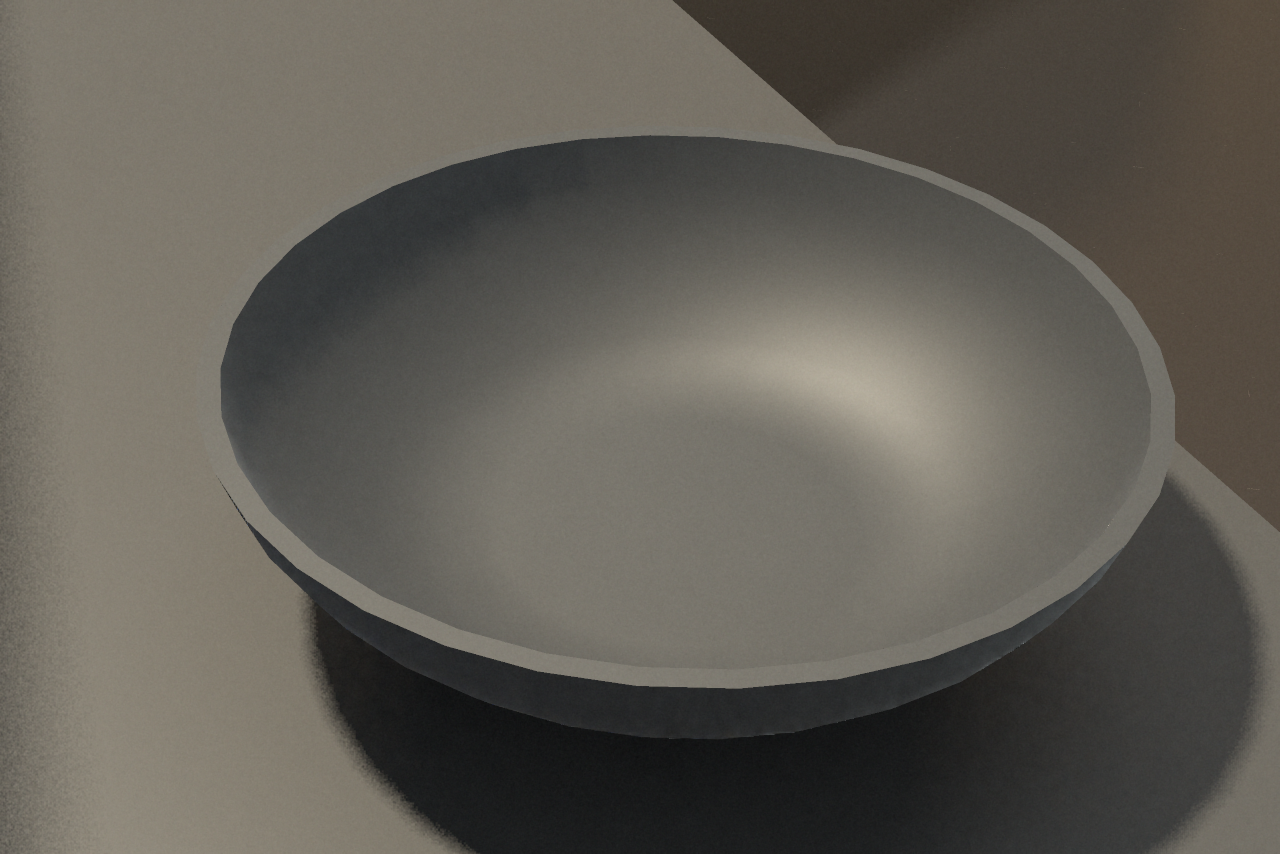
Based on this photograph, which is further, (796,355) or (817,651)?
(796,355)

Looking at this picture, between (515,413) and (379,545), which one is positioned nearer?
(379,545)

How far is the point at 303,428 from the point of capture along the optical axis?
30.0 centimetres

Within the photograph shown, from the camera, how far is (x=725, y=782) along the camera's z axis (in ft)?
0.89

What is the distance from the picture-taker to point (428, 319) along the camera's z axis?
0.32m

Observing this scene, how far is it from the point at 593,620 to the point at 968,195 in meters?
0.09

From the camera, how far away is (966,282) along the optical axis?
0.32 m

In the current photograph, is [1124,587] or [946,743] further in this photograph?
[1124,587]

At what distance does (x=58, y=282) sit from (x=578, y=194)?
0.09m

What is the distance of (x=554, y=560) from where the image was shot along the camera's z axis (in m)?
0.30

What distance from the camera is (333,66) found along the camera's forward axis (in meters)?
0.42

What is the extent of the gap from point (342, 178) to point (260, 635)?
0.388ft

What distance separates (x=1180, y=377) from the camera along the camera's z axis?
192.3 centimetres

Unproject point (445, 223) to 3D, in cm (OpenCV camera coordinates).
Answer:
(-2.8, -3.0, 32.8)

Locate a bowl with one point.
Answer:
(684, 426)

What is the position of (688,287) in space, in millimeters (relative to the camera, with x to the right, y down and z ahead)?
(7, -21, 337)

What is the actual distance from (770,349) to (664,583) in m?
0.05

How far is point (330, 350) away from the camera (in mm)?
311
